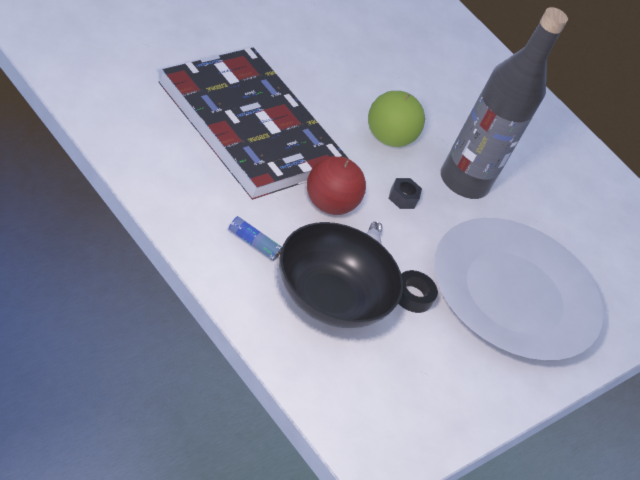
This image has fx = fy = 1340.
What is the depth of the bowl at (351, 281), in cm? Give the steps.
Actual size ≈ 15.7 cm
Edges: (282, 247), (397, 304)
Size in the image = √((397 - 282)² + (304 - 247)²) = 128 px
Distance = focal length · actual size / size in the image = 1340 · 15.7 / 128 = 164.4 cm
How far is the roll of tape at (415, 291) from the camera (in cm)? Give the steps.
Actual size ≈ 4.5 cm
Edges: (403, 290), (437, 293)
Size in the image = √((437 - 403)² + (293 - 290)²) = 34 px
Distance = focal length · actual size / size in the image = 1340 · 4.5 / 34 = 177.4 cm
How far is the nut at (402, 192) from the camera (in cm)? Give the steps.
Actual size ≈ 3.9 cm
Edges: (392, 187), (418, 200)
Size in the image = √((418 - 392)² + (200 - 187)²) = 29 px
Distance = focal length · actual size / size in the image = 1340 · 3.9 / 29 = 180.2 cm
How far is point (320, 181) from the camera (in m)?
1.713
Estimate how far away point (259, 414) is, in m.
2.678
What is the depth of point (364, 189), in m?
1.733
